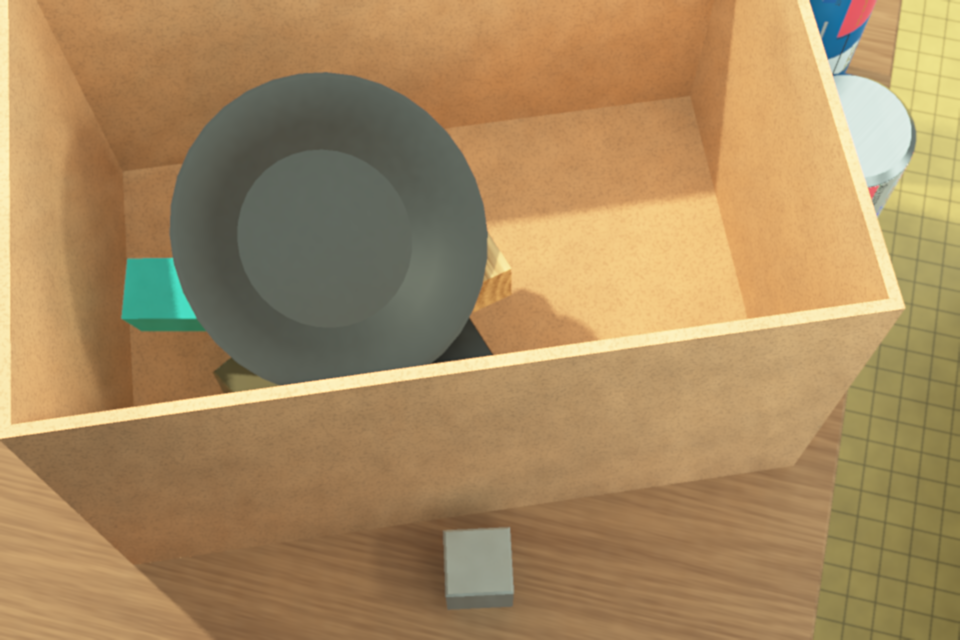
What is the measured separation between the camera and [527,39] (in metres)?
0.766

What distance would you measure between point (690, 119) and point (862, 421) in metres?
0.786

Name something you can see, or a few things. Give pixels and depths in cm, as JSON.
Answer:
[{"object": "cube", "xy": [478, 568], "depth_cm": 69.1}]

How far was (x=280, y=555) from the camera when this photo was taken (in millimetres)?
731

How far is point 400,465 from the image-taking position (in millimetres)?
640

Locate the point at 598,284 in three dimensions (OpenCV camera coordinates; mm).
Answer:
(72, -22, 795)

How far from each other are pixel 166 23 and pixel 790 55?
0.330 m

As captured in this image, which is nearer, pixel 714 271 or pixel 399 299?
pixel 399 299

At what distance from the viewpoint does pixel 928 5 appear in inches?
69.31

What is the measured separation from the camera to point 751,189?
0.737m

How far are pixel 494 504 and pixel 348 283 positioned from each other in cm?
16.1

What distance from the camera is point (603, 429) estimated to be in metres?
0.637

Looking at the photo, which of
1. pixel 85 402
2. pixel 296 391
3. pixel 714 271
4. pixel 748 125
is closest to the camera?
pixel 296 391

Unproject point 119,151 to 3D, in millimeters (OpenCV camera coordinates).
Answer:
(-224, -105, 808)

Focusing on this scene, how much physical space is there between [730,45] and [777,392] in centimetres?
22.2

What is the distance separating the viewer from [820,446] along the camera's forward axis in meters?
0.755

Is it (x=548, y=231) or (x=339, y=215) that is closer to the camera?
(x=339, y=215)

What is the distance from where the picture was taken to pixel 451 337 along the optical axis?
2.143 feet
